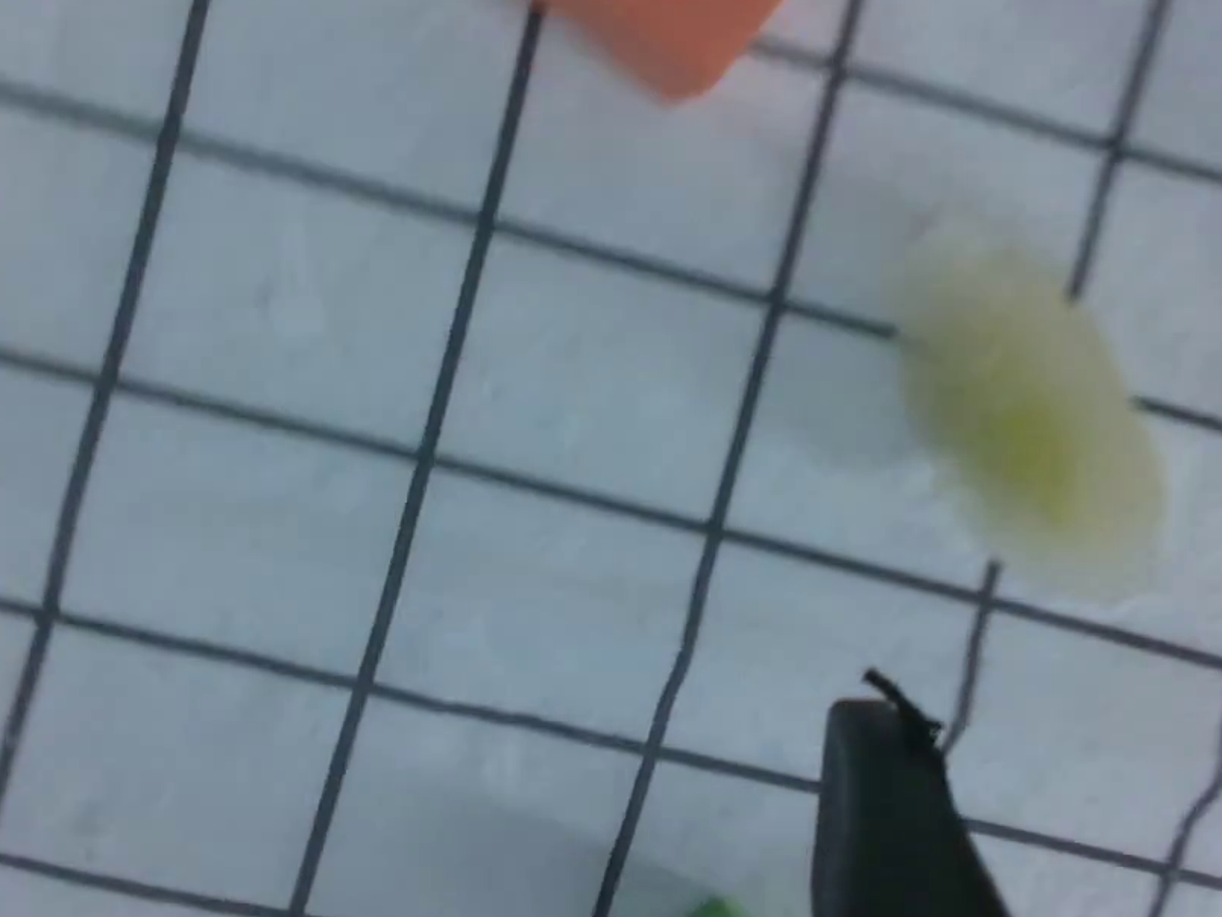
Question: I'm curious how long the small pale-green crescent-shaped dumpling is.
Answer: 7.1 cm

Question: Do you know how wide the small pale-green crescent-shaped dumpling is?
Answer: 3.4 cm

